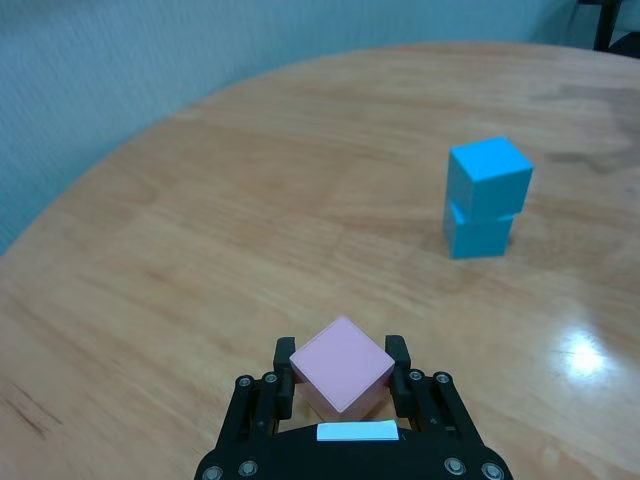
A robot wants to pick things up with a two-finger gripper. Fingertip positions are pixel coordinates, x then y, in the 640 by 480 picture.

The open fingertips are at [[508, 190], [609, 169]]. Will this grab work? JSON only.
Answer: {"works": false, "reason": "finger_hits_object"}

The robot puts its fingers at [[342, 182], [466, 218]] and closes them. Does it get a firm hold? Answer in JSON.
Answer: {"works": false, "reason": "finger_hits_object"}

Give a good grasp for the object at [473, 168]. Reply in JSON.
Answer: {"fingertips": [[429, 210], [530, 195]]}

